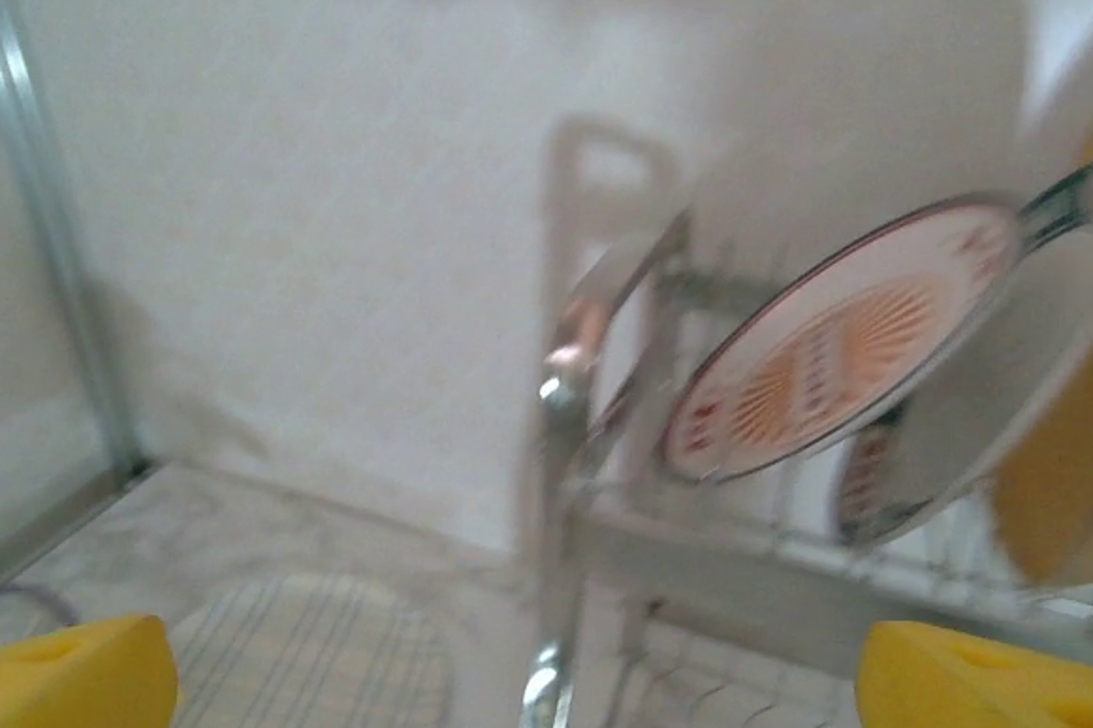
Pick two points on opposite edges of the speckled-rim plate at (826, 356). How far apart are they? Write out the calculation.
Actual span ≈ 16.6 cm
Edges: (665, 462), (1019, 226)
Span in the image = √((1019 - 665)² + (462 - 226)²) = 425 px
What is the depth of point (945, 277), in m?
0.30
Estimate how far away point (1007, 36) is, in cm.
39.5
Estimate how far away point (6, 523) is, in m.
0.80
